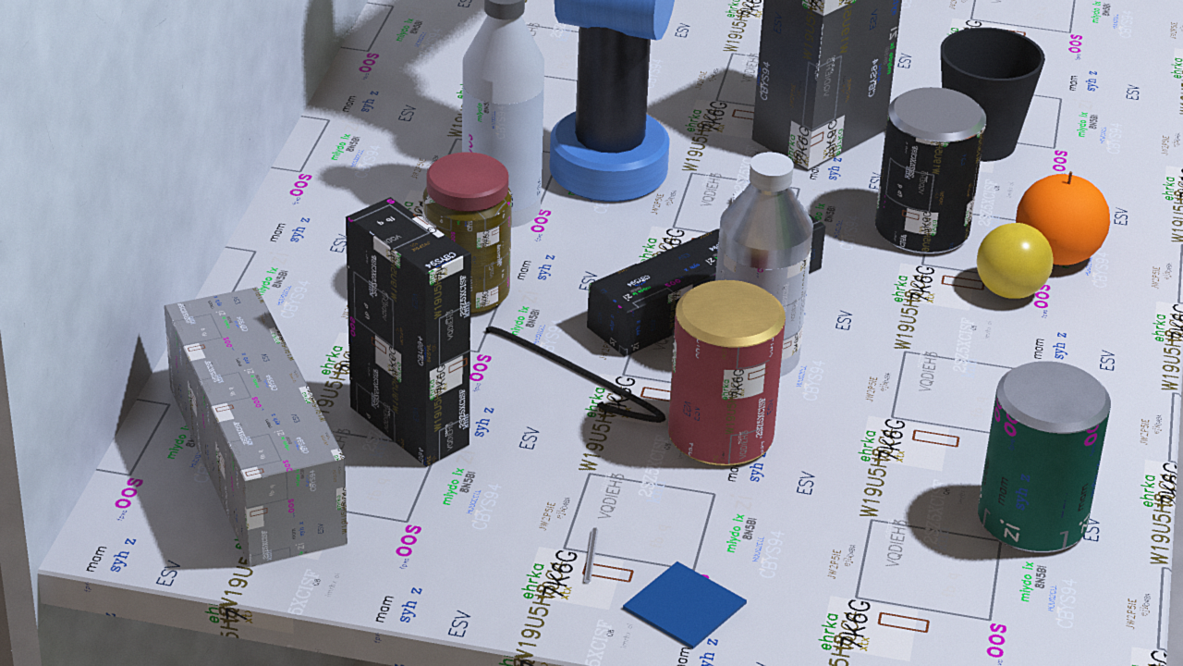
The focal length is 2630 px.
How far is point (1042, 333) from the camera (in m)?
1.949
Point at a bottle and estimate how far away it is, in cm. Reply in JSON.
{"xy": [506, 102], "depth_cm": 196.7}
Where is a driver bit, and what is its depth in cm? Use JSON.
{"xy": [591, 555], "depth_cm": 172.7}
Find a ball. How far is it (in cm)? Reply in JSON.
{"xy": [1014, 260], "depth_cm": 194.6}
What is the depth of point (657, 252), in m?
2.015
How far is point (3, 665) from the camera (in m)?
2.643
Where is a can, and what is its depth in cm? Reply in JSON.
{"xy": [725, 372], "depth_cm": 175.9}
